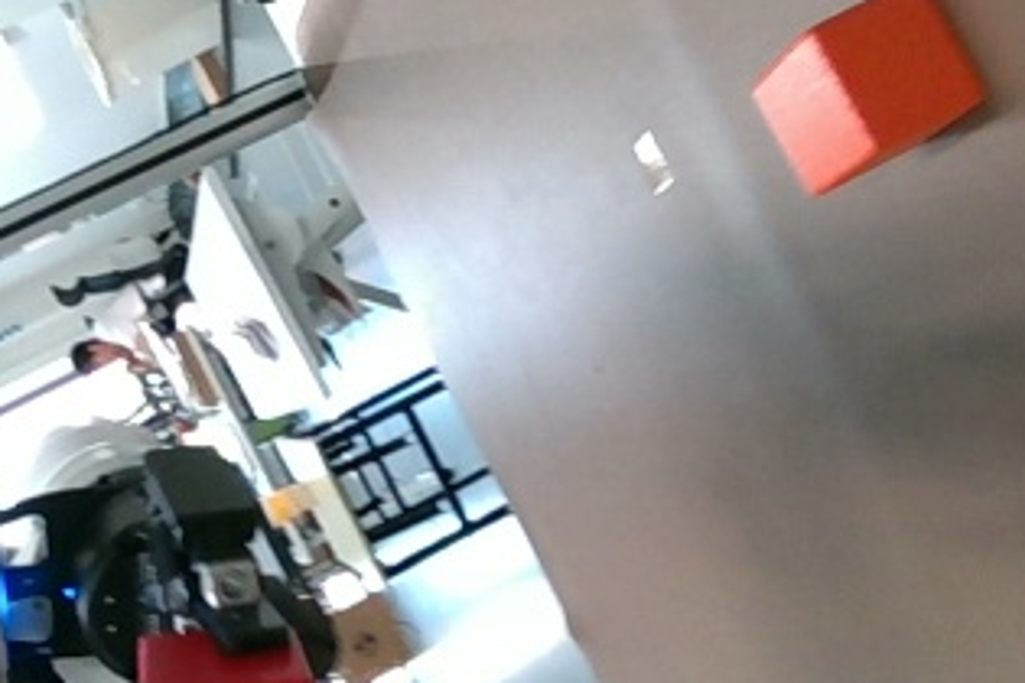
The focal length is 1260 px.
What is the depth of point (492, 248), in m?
0.994
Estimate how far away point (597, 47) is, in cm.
67.8
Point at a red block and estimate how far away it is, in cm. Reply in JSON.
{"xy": [876, 79], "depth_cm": 42.5}
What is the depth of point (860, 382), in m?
0.595
